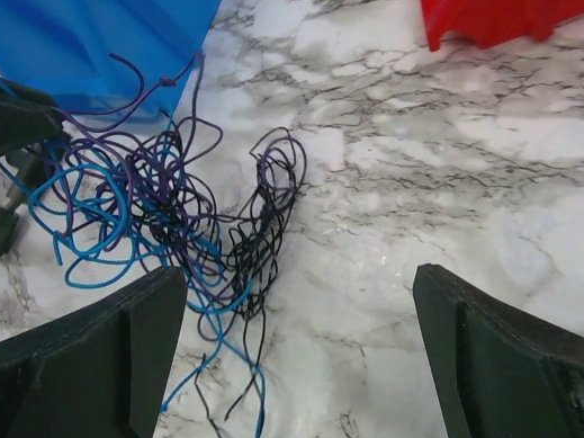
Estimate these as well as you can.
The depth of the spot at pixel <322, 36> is 309 mm.
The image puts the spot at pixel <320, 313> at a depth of 240 mm.
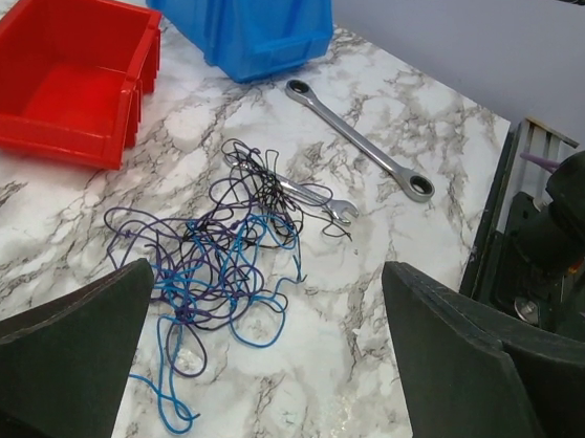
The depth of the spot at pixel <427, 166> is 521 mm.
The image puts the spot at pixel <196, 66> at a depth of 511 mm.
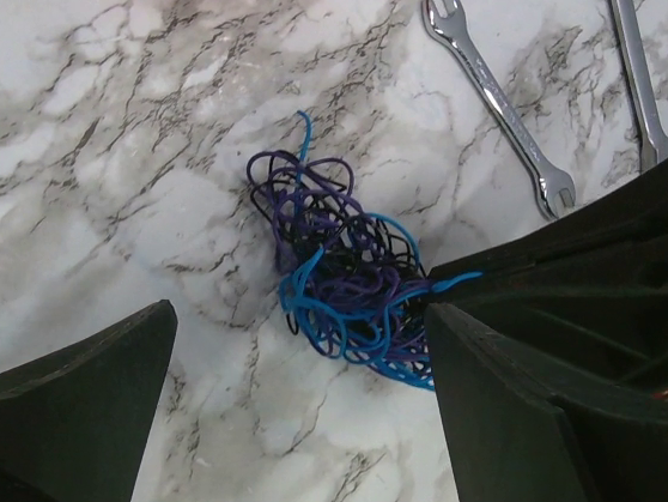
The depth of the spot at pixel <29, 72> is 158 mm.
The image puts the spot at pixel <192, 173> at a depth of 185 mm.
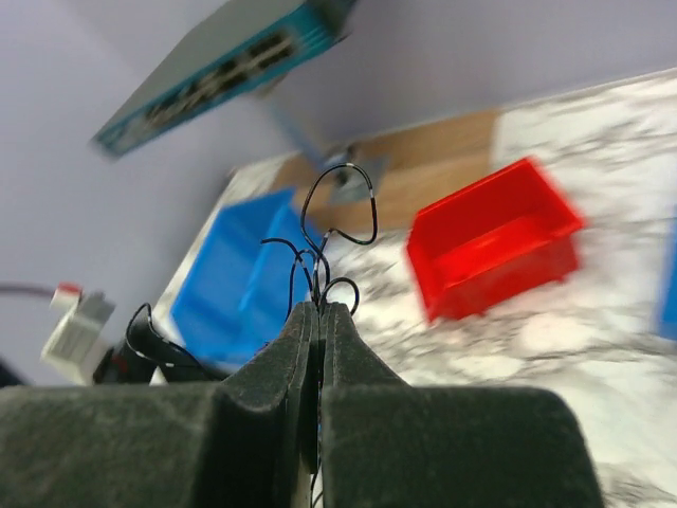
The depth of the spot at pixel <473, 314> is 465 mm.
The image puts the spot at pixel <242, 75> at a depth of 416 mm.
